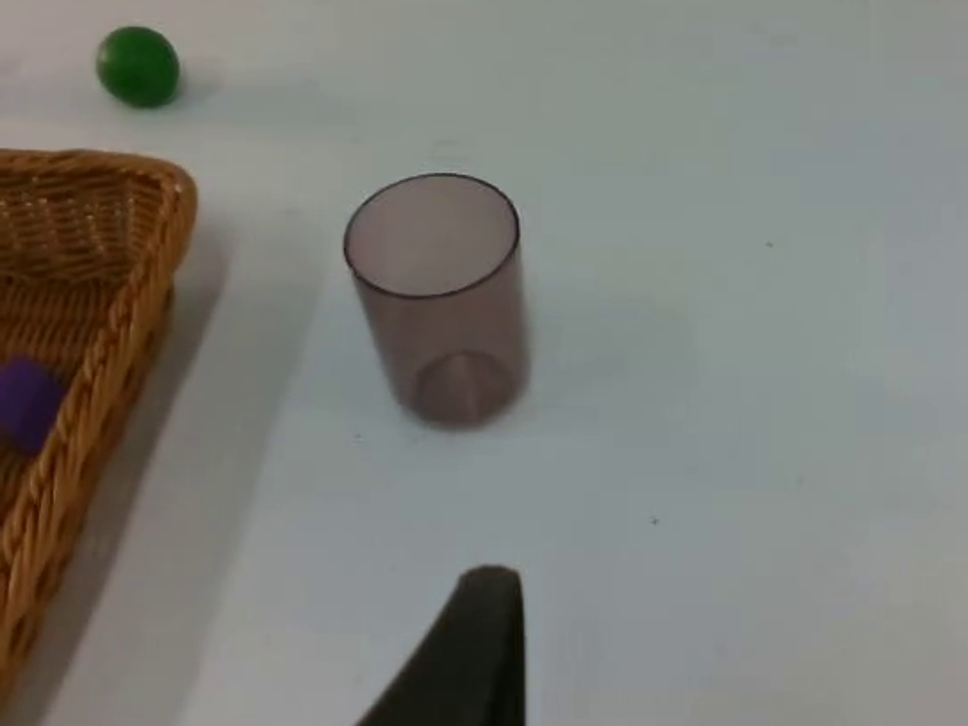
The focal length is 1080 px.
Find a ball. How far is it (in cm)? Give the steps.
Location: (136, 59)
Opposite edges: (138, 27), (138, 106)
Apparent size = 106 - 27 = 79 px
True size ≈ 4.3 cm
Depth = focal length * true size / apparent size = 1080 * 4.3 / 79 = 58.8 cm
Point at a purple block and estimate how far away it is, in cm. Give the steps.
Location: (32, 391)
Opposite edges: (32, 361), (32, 453)
Apparent size = 453 - 361 = 92 px
True size ≈ 4.0 cm
Depth = focal length * true size / apparent size = 1080 * 4.0 / 92 = 47.0 cm
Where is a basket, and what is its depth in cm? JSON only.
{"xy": [97, 225], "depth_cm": 52.5}
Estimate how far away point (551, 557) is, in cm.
43.7
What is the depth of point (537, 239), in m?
0.556
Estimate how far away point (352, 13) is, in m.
0.697
